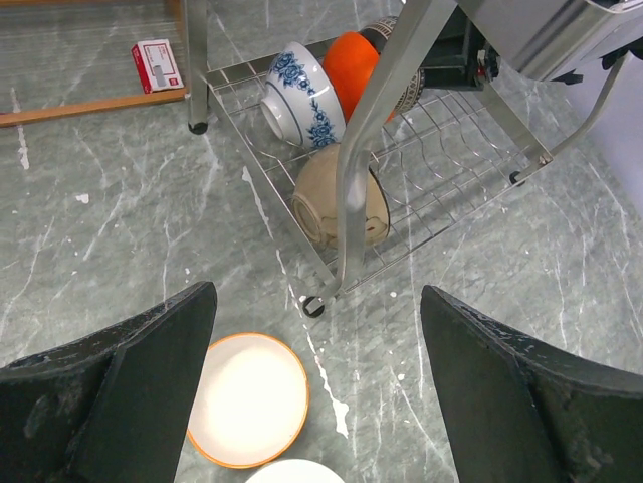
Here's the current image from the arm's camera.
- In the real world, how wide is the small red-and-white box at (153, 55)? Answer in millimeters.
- ~45 millimeters
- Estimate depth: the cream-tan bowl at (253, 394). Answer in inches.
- ~15.3 inches
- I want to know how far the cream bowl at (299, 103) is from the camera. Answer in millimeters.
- ~382 millimeters
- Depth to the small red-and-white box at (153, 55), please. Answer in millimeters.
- ~471 millimeters
